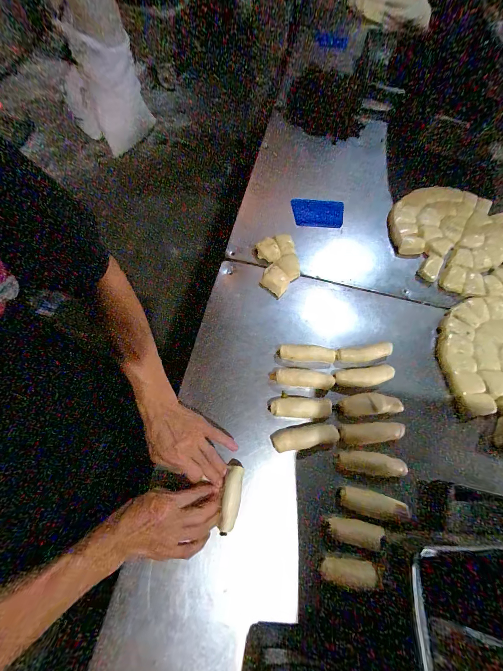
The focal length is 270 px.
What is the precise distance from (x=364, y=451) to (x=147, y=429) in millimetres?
346

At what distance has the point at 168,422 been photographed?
0.395 m

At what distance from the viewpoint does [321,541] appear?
41.3 cm

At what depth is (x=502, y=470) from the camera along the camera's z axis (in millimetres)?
577

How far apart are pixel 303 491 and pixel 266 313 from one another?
327 millimetres

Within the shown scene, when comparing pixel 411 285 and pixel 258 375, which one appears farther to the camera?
pixel 411 285

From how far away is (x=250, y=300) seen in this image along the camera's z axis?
1.833 feet

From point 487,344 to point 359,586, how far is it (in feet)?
1.615

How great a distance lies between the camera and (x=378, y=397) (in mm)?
483

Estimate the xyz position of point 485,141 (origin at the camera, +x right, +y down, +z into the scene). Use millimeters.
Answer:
(521, -433, 598)

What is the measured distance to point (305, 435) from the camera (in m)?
0.436

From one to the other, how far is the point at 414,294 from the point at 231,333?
41.6 centimetres

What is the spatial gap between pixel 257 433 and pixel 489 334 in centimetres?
51.3

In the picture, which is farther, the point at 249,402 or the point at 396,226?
the point at 396,226

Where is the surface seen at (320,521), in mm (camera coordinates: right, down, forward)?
(109, 293, 423)

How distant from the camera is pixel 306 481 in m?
0.446

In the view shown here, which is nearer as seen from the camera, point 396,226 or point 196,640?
point 196,640

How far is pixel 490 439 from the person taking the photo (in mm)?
468

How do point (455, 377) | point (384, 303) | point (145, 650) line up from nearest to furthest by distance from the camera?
point (145, 650) < point (455, 377) < point (384, 303)

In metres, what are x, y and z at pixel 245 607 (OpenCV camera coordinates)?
(-0.008, 0.390, 0.385)

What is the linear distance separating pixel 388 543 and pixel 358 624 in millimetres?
106

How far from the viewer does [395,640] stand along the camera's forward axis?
1.099ft

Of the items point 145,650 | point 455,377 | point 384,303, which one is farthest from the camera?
point 384,303
